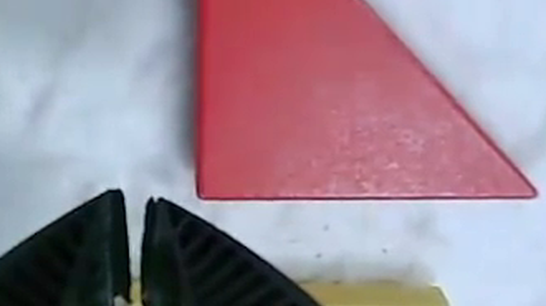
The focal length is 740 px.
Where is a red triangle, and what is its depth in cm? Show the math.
Position in the image: (316, 103)
Edges: (196, 172), (372, 11)
Span in pixels = sqrt((372 - 196)**2 + (172 - 11)**2) = 239 px
True span ~ 4.4 cm
Distance = focal length * true span / span in pixels = 740 * 4.4 / 239 = 13.6 cm
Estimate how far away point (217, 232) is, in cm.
12.3
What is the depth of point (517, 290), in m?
0.164
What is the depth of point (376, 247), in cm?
16.0
